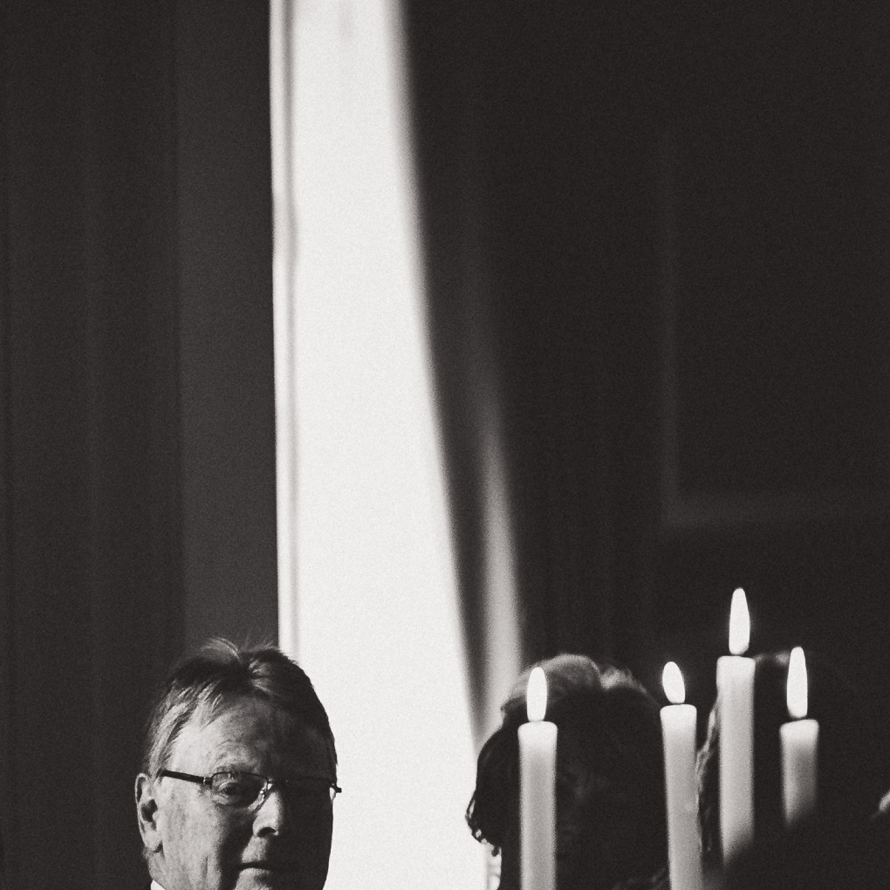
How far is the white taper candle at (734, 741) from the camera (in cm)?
485.4
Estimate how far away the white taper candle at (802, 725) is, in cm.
491.7
